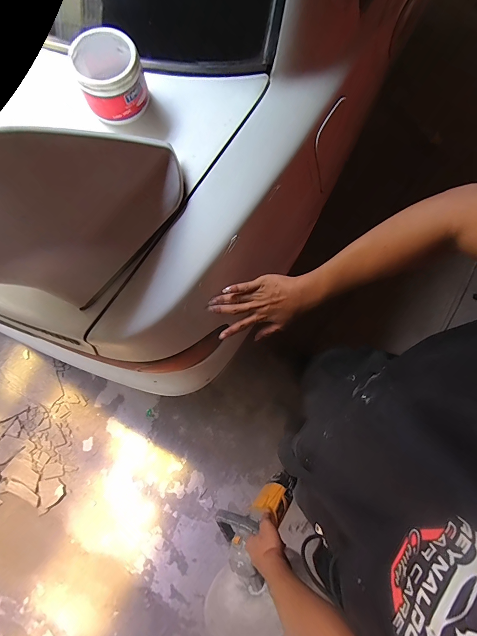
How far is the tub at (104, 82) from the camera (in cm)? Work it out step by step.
Endpoints: (94, 27), (124, 124)
Actual span ≈ 16.0 cm
Span in pixels = sqrt((124 - 94)^2 + (124 - 27)^2) = 102 px
Focal length ≈ 300 px
Distance = focal length * actual span / span in pixels = 300 * 16.0 / 102 = 47.1 cm
